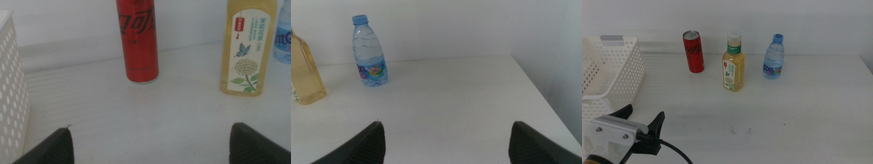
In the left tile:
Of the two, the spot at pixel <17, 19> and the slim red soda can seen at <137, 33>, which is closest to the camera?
The slim red soda can seen at <137, 33>.
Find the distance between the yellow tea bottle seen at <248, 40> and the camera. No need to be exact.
33 cm.
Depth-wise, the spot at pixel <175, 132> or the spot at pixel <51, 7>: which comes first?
The spot at pixel <175, 132>.
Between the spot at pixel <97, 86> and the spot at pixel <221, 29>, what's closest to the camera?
The spot at pixel <97, 86>.
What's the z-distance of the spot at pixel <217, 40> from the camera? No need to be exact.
57 cm.
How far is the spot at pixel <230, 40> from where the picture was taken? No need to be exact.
34 cm.
